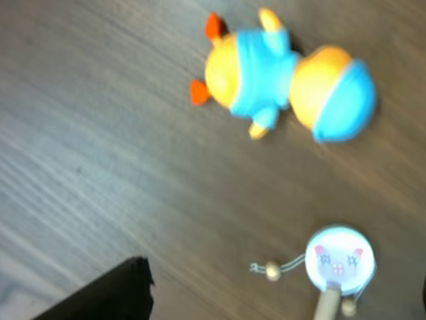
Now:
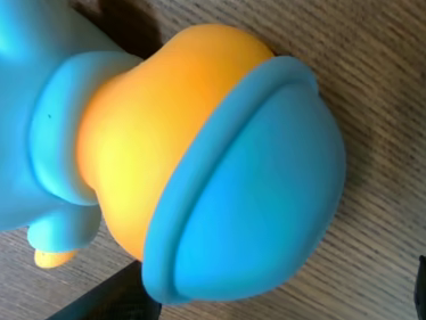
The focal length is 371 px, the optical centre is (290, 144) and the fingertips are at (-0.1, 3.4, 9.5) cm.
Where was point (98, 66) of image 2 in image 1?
[297, 58]
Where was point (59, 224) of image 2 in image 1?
[271, 115]
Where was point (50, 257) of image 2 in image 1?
[260, 131]
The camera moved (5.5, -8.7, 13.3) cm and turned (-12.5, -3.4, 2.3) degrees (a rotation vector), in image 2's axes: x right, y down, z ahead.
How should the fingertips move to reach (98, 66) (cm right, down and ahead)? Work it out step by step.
In image 1: (297, 58)
Lens distortion: small
Corrected for the turn = (297, 58) rotated by (12.5, 3.4, -2.3) degrees = (315, -34)
Shift in x = 315 − 98 = 217 px
Pixels from centre = 315 − 290 = 25 px
Depth = (focal length × move right − pixels from centre × move ahead) / shift = (371 × 5.5 − 25 × 13.3) / 217 = (2040.5 − 332.5) / 217 = 1708 / 217 = 7.9 cm
Right of the camera = (x − centre x) × depth / focal length = (98 − 290) × 7.9 / 371 = -4.1 cm
Down from the camera = (y − centre y) × depth / focal length = (66 − 144) × 7.9 / 371 = -1.7 cm
Offset = (right, down, depth) − fingertips = (-4.1, -1.7, 7.9) − (-0.1, 3.4, 9.5) = (-4.0, -5.1, -1.6) cm
If I closed now, would that point be between the fingertips? no
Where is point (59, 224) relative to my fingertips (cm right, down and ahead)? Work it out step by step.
In image 1: (271, 115)
Lens distortion: small
Corrected for the turn = (271, 115) rotated by (12.5, 3.4, -2.3) degrees = (290, 31)
Shift in x = 290 − 59 = 231 px
Pixels from centre = 290 − 290 = 0 px
Depth = (focal length × move right − pixels from centre × move ahead) / shift = (371 × 5.5 − 0 × 13.3) / 231 = (2040.5 − 0) / 231 = 2040.5 / 231 = 8.8 cm
Right of the camera = (x − centre x) × depth / focal length = (59 − 290) × 8.8 / 371 = -5.5 cm
Down from the camera = (y − centre y) × depth / focal length = (224 − 144) × 8.8 / 371 = 1.9 cm
Offset = (right, down, depth) − fingertips = (-5.5, 1.9, 8.8) − (-0.1, 3.4, 9.5) = (-5.4, -1.5, -0.7) cm
If I closed now, would that point be between the fingertips? no
